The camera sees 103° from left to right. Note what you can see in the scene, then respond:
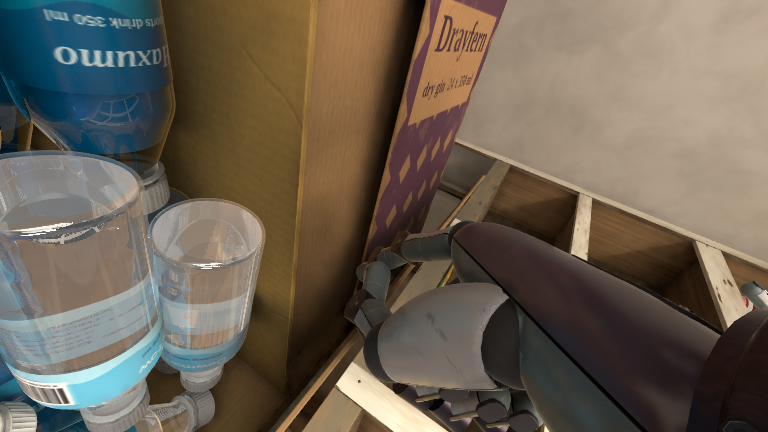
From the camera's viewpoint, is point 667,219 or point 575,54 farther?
point 667,219

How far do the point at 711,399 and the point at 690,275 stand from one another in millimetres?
1571

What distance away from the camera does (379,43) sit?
18.9 centimetres

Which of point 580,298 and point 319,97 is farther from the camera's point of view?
point 319,97

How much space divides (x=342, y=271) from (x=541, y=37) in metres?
1.27

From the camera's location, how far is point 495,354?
7.5 centimetres

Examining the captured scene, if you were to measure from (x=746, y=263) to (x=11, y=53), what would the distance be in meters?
1.72

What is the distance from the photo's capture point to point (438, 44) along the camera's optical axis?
20.9cm

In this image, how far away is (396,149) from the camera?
0.23 metres

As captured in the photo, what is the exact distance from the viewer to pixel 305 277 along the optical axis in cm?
24.9

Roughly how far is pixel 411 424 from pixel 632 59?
51.57 inches

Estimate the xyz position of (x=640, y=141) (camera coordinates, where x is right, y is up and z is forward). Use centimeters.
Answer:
(95.7, 27.8, 115.0)

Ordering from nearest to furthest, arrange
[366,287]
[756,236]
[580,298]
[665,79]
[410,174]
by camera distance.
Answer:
[580,298] < [366,287] < [410,174] < [665,79] < [756,236]

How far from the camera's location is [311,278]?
0.26 m

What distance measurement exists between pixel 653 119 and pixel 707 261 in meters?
0.52

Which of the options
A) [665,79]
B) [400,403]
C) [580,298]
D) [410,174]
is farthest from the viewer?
[665,79]

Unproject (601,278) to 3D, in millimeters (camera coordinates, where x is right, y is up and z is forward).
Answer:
(50, -14, 71)

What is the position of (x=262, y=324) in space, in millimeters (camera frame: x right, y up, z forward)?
(-98, -88, 250)

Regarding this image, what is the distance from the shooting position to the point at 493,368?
0.250ft

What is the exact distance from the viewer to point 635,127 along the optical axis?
113.8 cm

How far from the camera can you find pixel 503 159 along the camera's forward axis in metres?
1.35

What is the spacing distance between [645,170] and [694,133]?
177 millimetres

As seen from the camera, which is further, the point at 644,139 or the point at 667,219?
the point at 667,219
